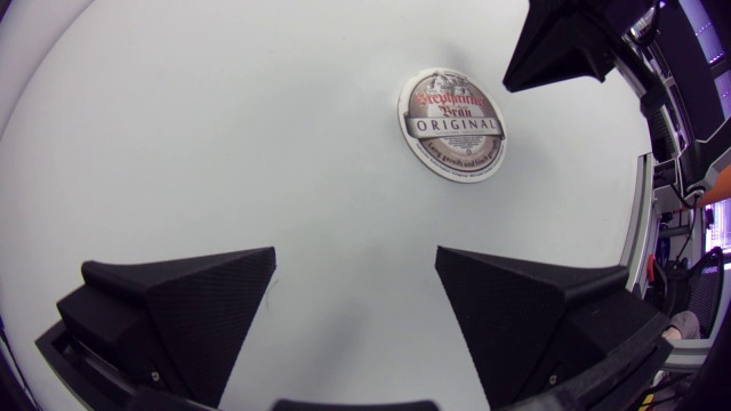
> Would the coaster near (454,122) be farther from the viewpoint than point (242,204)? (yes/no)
yes
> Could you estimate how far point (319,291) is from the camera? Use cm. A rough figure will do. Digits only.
15
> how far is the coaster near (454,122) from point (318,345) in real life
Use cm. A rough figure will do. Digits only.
19
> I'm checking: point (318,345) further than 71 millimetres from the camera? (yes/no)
yes
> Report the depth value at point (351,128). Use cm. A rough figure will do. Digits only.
18
